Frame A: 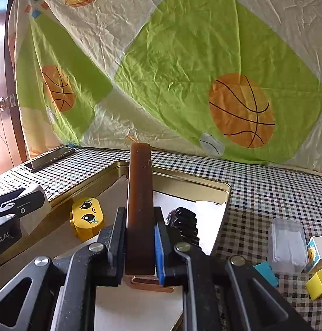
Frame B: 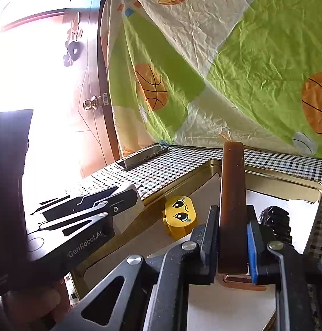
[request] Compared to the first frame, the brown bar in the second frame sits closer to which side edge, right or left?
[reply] right
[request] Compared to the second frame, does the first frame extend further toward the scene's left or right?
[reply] right
